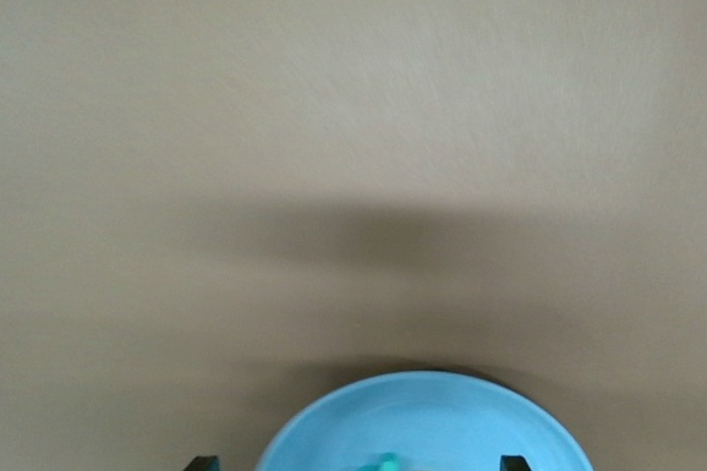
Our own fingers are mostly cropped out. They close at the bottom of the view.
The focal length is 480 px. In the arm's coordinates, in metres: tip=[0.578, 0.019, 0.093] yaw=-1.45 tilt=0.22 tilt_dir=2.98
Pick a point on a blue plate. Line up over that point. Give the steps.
Blue plate: pixel (414, 427)
Going straight down, the gripper lands at: (384, 344)
Error right in the image ≈ 0.016 m
Error up in the image ≈ -0.048 m
Image right, in the arm's axes = (cos(yaw), sin(yaw)) = (cos(-1.45), sin(-1.45)) = (0.121, -0.993)
Image up, in the arm's axes = (-sin(yaw), cos(yaw)) = (0.993, 0.121)
Move = error right × image right + error up × image up = 0.016 × (0.121, -0.993) + (-0.048) × (0.993, 0.121) = (-0.046, -0.022) m
New position = tip + move = (0.578, 0.019) + (-0.046, -0.022) = (0.532, -0.003) m
Distance to move = √((-0.046)² + (-0.022)²) = 0.051 m
Lined up already (within 0.02 m)? 0.051 ≥ 0.02, so no
